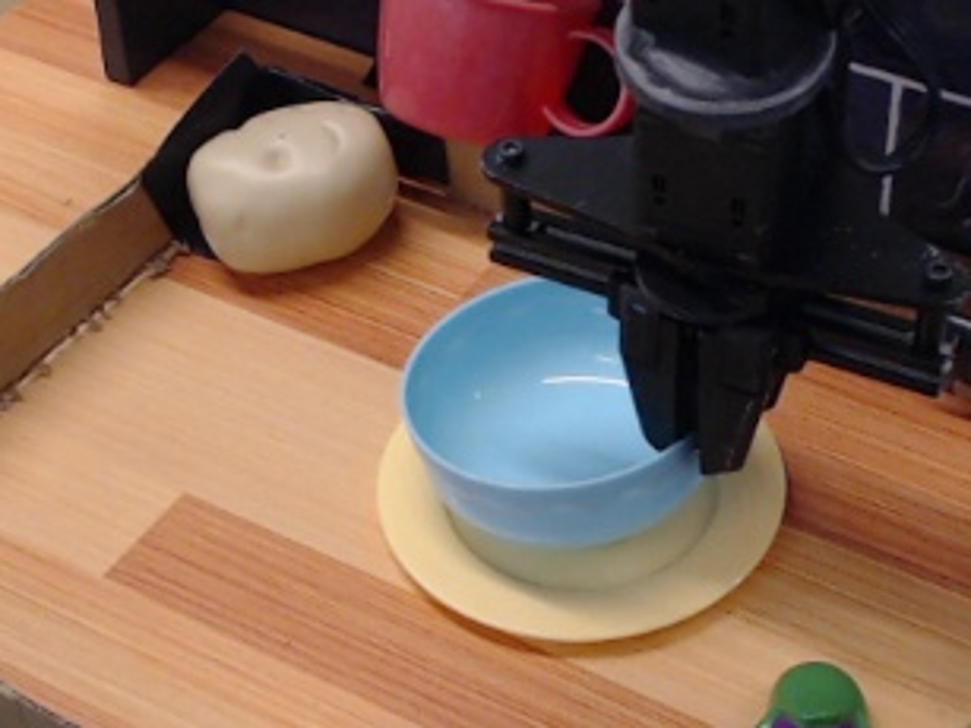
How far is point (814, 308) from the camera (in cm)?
39.2
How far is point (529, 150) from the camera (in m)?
0.397
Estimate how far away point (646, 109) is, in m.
0.344
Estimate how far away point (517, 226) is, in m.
0.409
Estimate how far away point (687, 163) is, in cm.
36.0
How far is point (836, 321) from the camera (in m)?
0.390
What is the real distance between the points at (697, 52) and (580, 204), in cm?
5.6
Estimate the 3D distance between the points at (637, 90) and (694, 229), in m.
0.039
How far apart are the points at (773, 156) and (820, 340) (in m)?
0.051
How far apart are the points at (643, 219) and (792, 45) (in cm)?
5.2
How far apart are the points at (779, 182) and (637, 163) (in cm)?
2.7
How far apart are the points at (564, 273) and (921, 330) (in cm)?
7.9
